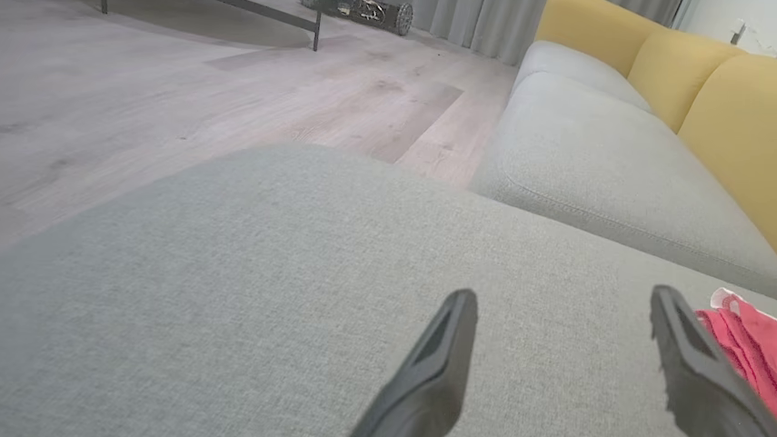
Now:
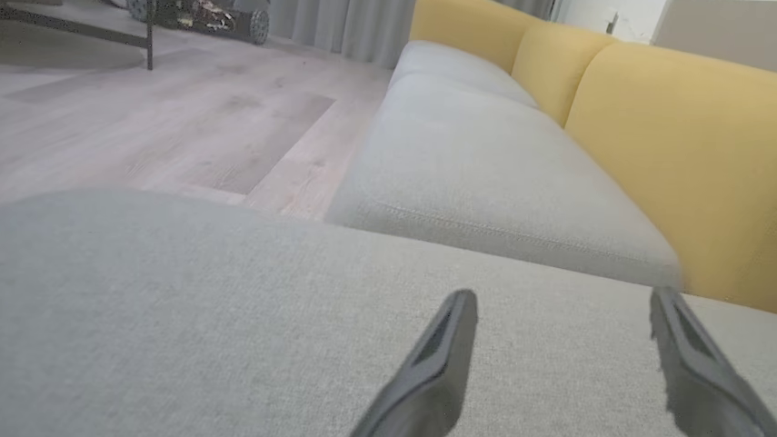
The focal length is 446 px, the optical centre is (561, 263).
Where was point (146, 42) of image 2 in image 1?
[314, 26]
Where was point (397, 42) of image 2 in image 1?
[522, 41]
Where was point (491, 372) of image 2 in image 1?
[626, 334]
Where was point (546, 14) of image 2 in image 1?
[669, 22]
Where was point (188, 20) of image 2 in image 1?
[346, 9]
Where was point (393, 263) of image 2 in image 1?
[542, 235]
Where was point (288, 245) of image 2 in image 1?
[461, 208]
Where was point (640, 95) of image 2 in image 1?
[763, 109]
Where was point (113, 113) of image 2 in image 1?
[286, 85]
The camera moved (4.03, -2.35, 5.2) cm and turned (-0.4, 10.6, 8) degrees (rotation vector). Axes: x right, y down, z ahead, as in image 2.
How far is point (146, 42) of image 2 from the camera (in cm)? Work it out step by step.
In image 1: (314, 26)
Lens distortion: too large to triangulate
Estimated depth ~ 159.8 cm
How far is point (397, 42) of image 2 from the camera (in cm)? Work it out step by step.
In image 1: (522, 41)
Lens distortion: small
Without the rotation = (522, 41) rotated by (0.4, -10.6, -8) degrees = (404, 42)
Disparity in x = 404 - 397 = 7 px, too small to triangulate
Estimated depth ~ 327.0 cm
